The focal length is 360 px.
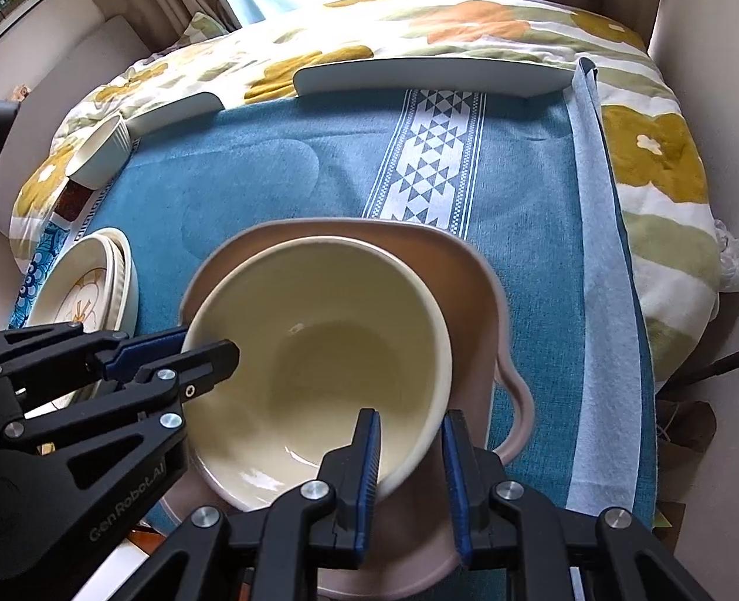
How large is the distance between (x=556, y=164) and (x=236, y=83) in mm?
857

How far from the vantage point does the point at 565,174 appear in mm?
207

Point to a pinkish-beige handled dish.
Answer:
[466, 283]

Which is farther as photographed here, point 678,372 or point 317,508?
point 678,372

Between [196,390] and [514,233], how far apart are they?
0.187 metres

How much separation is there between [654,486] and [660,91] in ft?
2.573

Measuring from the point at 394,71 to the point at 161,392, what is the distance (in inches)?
11.93

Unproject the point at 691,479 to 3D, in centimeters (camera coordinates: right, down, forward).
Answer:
(58.9, 32.0, 39.9)

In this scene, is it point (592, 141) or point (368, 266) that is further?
point (592, 141)

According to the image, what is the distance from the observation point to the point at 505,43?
0.600m

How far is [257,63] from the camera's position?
2.580ft

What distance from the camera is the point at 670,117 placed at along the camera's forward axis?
0.412m

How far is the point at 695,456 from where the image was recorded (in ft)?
1.320

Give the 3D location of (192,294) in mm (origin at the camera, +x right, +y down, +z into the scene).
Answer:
(-85, -4, 157)

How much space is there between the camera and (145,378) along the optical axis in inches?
4.19

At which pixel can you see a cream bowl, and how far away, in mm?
(319,341), 162 mm

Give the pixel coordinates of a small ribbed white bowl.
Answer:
(99, 151)

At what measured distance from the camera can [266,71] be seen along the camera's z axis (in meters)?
0.727

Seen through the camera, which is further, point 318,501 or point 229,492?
point 229,492

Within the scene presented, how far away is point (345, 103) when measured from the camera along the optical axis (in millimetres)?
299
